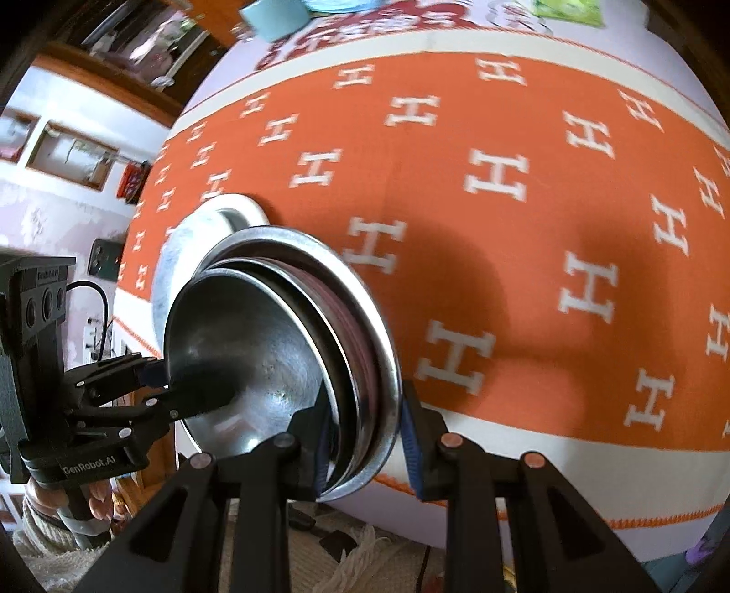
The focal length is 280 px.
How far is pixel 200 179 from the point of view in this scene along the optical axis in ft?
1.100

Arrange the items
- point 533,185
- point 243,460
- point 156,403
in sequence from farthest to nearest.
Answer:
point 533,185, point 156,403, point 243,460

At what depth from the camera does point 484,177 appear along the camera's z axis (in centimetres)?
18.7

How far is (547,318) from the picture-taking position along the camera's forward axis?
0.534ft

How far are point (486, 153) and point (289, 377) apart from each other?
0.220m

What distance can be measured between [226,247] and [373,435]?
0.396ft

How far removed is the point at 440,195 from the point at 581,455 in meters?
0.229

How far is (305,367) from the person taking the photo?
132 mm

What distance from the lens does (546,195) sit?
0.547 feet

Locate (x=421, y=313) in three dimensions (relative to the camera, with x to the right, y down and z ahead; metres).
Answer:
(0.039, 0.000, 0.198)

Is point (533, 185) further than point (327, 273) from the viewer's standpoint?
Yes

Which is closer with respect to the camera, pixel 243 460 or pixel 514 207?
pixel 243 460

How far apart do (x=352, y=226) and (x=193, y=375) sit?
0.544ft

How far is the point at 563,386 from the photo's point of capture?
15.3 centimetres

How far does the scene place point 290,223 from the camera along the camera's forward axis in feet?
0.823

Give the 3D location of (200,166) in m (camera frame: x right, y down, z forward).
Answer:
(-0.266, -0.238, 0.344)

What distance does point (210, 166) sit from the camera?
0.329 metres
